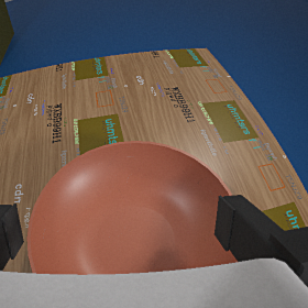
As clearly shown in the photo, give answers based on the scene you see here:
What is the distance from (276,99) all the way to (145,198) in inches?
64.79

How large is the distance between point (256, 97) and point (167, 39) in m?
0.950

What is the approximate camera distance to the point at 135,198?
0.845 feet

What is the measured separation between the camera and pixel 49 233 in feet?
0.677

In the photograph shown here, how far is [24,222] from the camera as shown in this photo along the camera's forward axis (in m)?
0.235

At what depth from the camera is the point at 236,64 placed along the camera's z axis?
1.858 m

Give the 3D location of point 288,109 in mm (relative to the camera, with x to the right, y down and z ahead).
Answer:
(904, -301, 1547)

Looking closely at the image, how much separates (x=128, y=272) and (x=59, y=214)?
82 mm

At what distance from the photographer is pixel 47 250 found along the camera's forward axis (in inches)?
7.67

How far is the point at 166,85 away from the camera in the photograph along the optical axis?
39.2 centimetres

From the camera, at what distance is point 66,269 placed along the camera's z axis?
0.638 ft

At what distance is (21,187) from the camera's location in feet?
0.861

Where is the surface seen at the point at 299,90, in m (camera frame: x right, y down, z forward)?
(1.116, -0.482, 1.710)

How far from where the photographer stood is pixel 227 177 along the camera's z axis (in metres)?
0.286

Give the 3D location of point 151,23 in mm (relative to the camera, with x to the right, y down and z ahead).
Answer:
(9, -1274, 2305)
